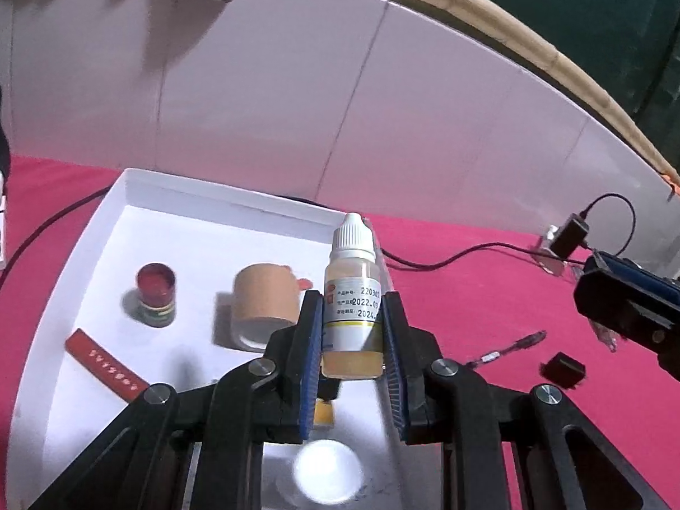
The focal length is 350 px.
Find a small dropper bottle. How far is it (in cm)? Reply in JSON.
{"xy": [353, 297], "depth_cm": 10.9}
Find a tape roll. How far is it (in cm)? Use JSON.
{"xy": [265, 306], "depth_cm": 21.6}
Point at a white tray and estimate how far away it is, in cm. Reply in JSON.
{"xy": [74, 258], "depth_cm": 18.7}
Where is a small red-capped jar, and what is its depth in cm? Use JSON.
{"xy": [157, 295], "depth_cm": 19.6}
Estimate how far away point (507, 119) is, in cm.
41.2
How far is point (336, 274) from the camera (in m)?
0.116
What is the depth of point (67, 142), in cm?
27.8
